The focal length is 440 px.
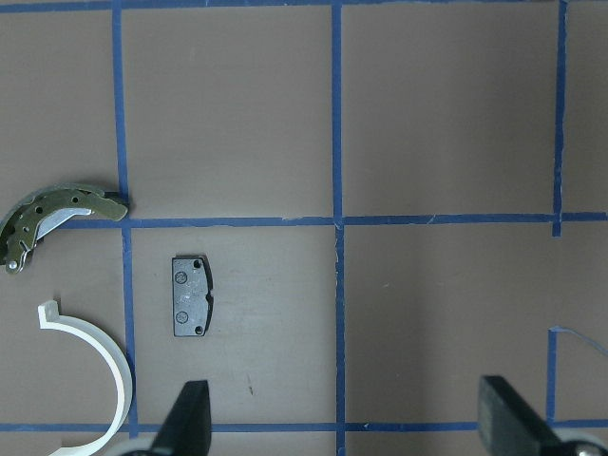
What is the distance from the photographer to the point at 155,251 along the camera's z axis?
49.6 centimetres

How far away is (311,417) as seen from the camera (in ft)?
1.669

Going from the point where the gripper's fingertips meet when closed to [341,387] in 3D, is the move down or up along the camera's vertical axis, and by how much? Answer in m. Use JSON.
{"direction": "down", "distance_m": 0.123}

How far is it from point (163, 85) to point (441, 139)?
0.310 m

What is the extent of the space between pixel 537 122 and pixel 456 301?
0.216 meters

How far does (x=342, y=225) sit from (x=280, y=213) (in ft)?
0.231

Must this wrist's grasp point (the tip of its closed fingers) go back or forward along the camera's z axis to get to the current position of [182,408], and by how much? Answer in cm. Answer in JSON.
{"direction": "back", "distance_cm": 3.5}

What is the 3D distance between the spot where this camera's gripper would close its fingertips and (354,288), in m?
0.340

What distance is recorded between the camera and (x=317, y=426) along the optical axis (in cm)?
50.9

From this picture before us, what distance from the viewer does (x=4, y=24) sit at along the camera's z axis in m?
0.480

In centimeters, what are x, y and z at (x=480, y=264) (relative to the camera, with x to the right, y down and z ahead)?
(19.4, 3.9, 49.3)

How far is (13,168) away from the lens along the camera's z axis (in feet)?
1.612

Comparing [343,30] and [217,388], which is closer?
[343,30]

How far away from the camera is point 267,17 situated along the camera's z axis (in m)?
0.476

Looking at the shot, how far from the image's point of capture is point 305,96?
0.482m

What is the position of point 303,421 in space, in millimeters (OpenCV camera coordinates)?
(-4, 221, 509)

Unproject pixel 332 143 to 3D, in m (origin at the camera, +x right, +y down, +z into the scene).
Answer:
(0.029, -0.095, 0.486)

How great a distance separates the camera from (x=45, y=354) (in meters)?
0.506

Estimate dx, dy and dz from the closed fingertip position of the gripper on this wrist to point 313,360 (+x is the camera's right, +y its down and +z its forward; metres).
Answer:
(-0.004, 0.092, 0.343)

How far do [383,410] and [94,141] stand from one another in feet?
1.464

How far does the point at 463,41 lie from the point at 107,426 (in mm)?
591

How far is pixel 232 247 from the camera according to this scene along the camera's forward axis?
0.495 m

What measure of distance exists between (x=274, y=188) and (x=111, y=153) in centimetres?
18.4
